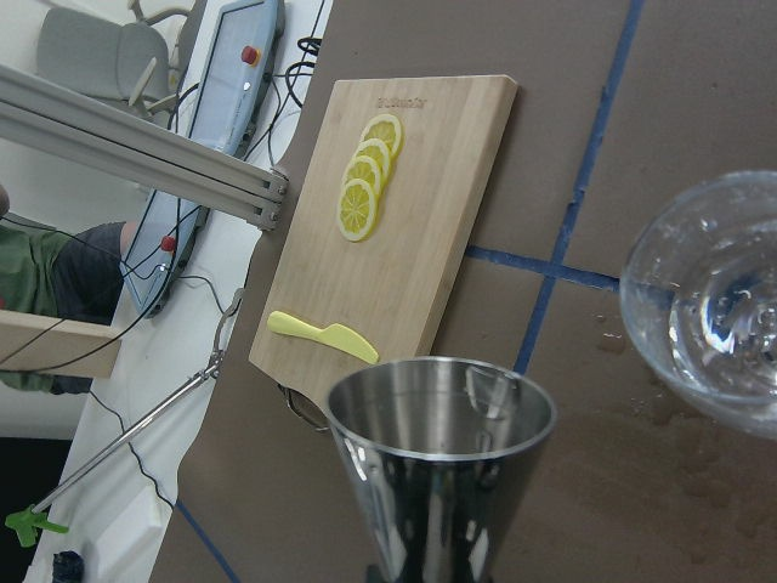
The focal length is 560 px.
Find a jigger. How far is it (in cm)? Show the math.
Position in the image: (438, 474)
Endpoints: (346, 470), (532, 470)
Size in the image = 532 - 346 = 186 px
Actual size ≈ 5.9 cm
Distance = focal length · actual size / size in the image = 560 · 5.9 / 186 = 17.8 cm
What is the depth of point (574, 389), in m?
0.38
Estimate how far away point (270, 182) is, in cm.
65.8
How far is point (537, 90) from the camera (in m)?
0.45
